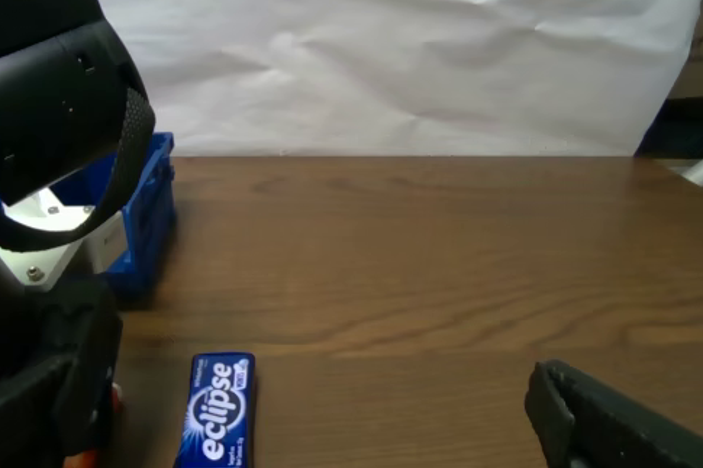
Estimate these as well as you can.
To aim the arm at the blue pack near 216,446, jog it fifty millimetres to the left and one hundred forty-five millimetres down.
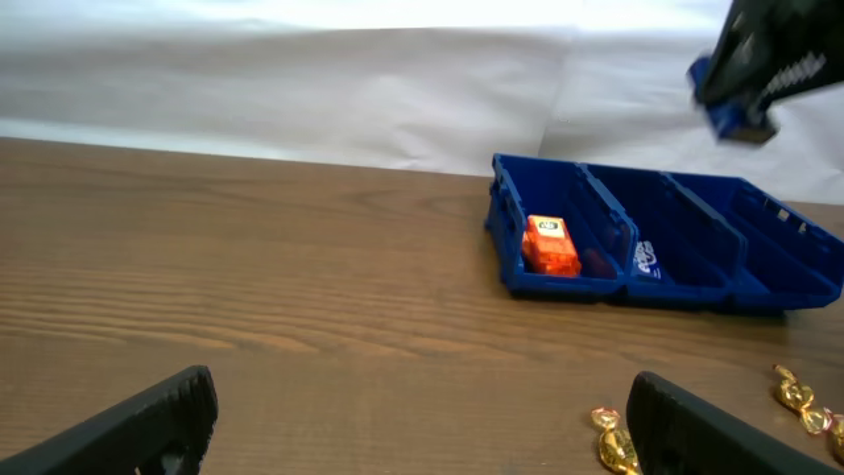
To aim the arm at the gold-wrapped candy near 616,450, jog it one hundred twenty millimetres to the right and one hundred sixty-two millimetres down.
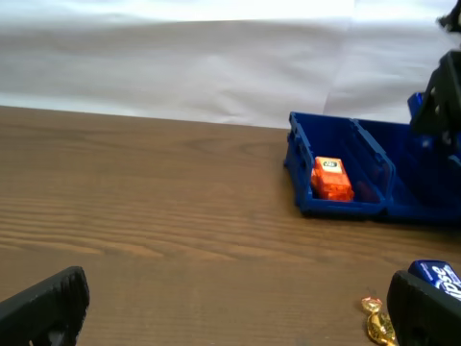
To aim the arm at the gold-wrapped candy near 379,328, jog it one hundred nineteen millimetres to the right and one hundred sixty-one millimetres down.
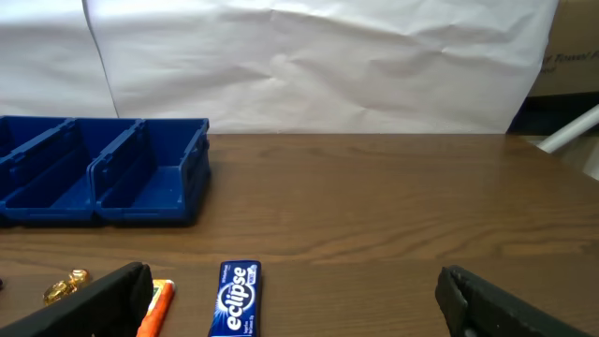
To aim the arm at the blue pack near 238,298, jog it fifty-three millimetres to the left and one hundred forty-three millimetres down.
